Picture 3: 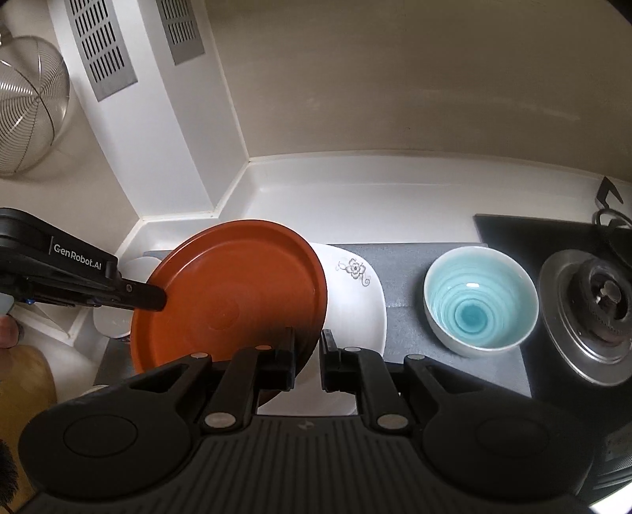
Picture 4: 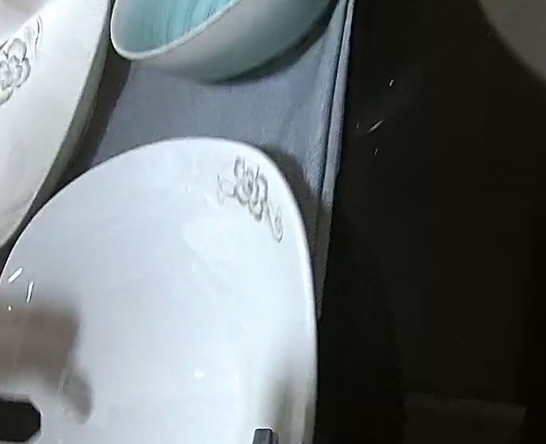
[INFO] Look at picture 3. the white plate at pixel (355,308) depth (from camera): 285 millimeters
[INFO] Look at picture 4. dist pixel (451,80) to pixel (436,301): 77 millimeters
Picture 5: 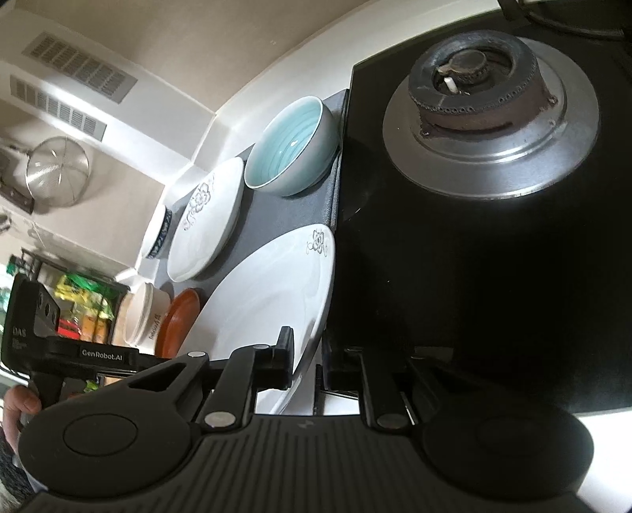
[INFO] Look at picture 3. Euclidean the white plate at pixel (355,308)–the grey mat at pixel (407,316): 57 millimeters
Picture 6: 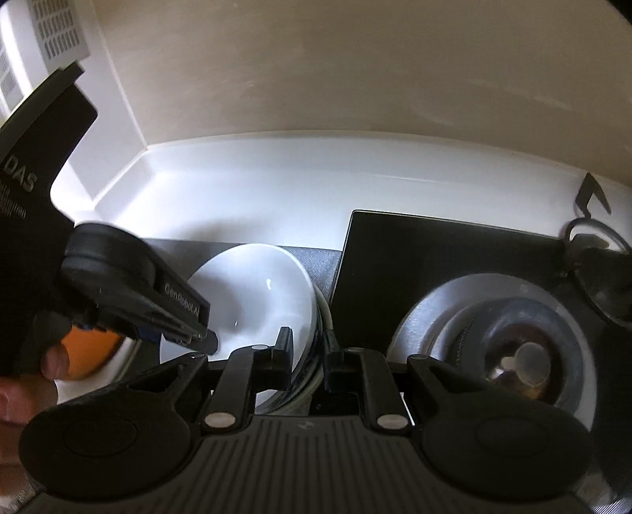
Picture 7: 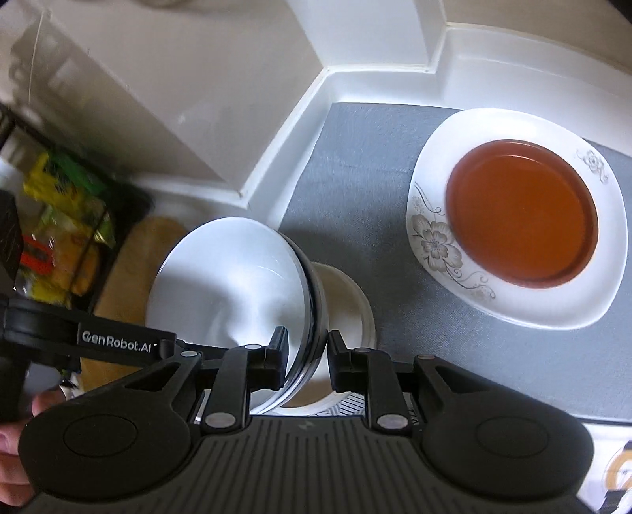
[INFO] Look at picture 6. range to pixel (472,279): 237 millimeters
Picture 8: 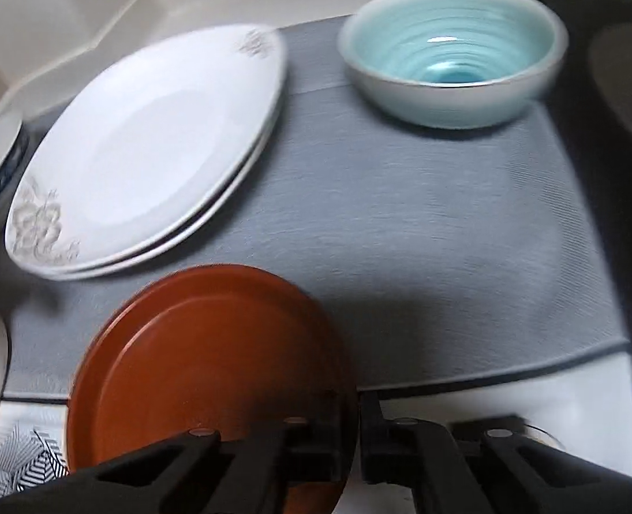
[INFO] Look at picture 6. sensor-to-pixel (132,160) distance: 399 millimeters
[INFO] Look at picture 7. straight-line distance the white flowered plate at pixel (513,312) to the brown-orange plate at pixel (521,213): 92 millimeters
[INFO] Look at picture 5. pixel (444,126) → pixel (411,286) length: 122 millimeters
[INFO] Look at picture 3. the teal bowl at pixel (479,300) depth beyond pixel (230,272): 82 millimeters
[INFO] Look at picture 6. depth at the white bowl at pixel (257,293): 188 millimeters
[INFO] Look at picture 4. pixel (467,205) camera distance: 169 millimeters
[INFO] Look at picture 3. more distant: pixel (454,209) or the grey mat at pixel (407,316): pixel (454,209)
